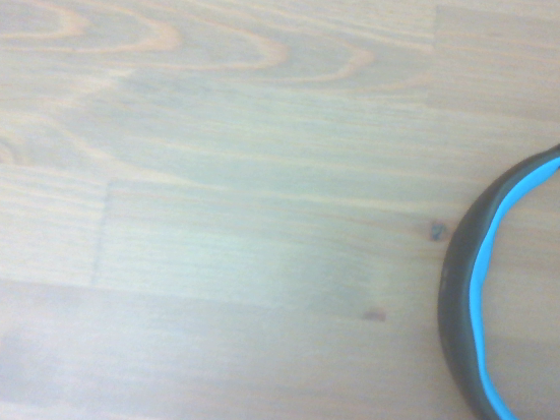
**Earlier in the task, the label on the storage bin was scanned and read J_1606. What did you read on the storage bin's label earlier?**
J_1606

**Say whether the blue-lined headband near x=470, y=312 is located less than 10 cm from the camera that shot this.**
No

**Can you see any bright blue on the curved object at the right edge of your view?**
Yes, along its inner side.

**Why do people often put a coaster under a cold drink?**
A coaster keeps moisture from the glass from marking the table.

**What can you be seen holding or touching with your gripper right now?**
No gripper is visible in the view, and nothing can be seen being held.

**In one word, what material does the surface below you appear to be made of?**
Wood

